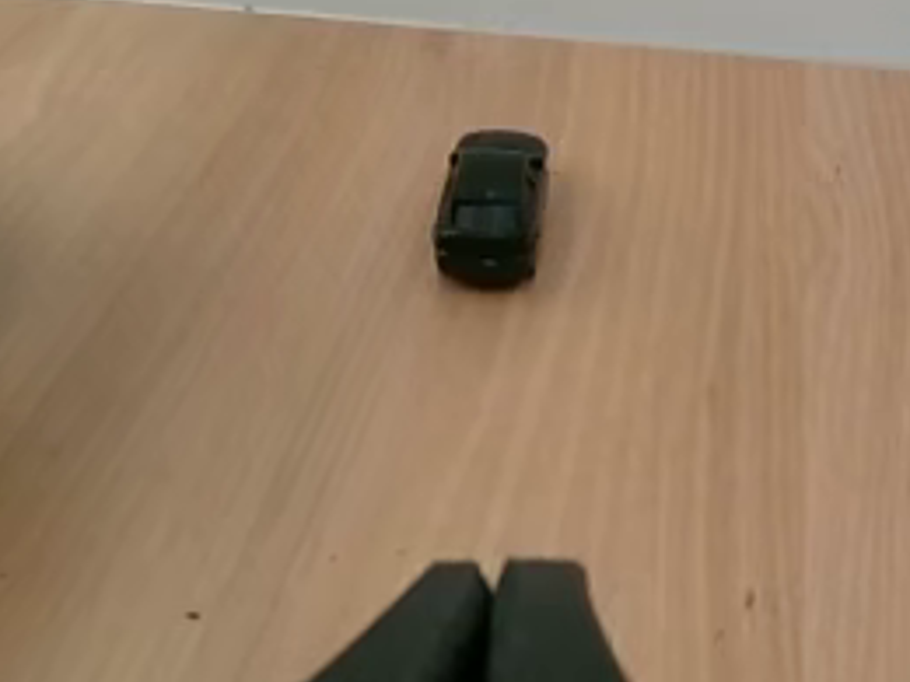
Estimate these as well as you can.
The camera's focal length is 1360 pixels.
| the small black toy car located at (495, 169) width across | 3 centimetres |
